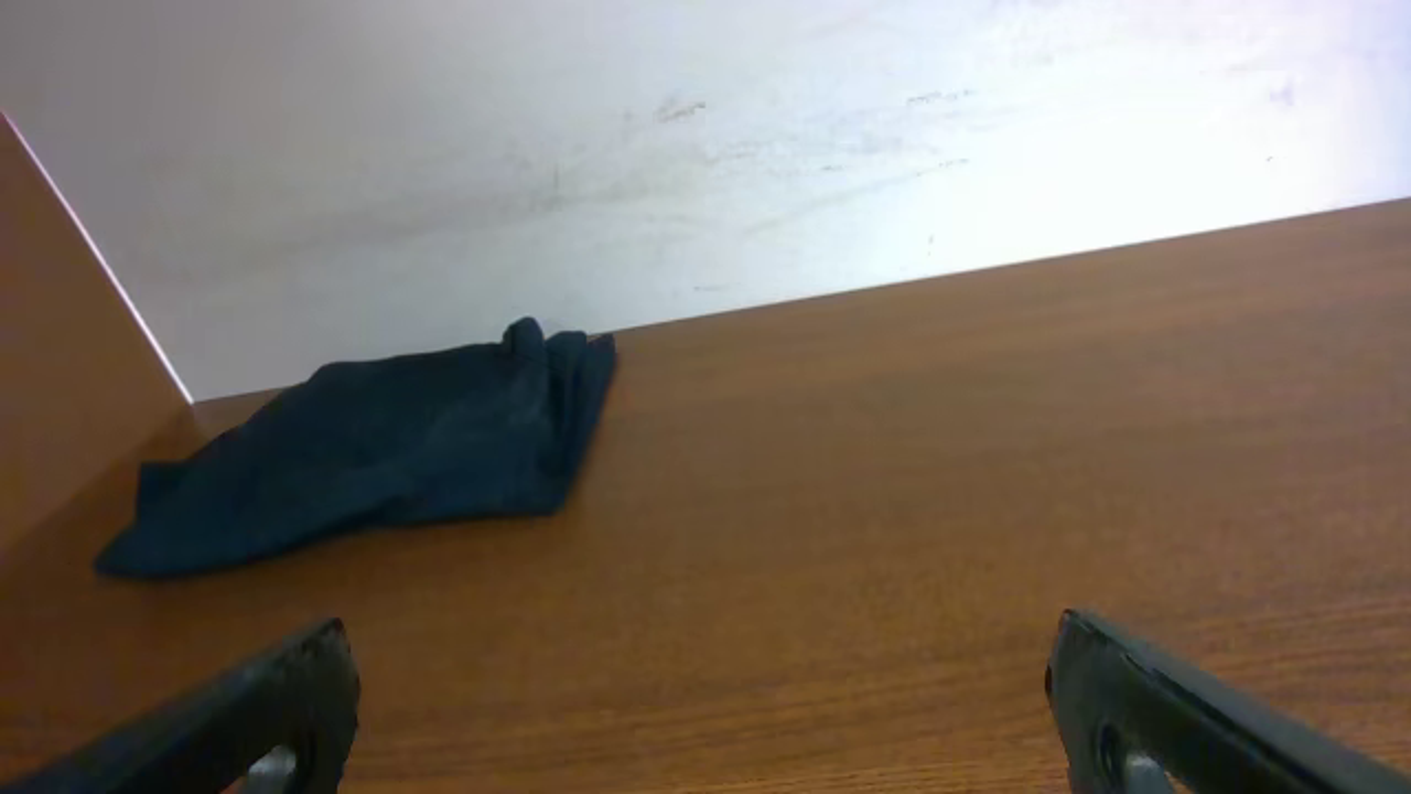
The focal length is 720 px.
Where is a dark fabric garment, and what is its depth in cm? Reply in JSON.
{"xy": [437, 437], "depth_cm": 46.8}
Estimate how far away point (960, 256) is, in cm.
60.6
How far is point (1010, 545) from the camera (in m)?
0.34
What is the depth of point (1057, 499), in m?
0.35
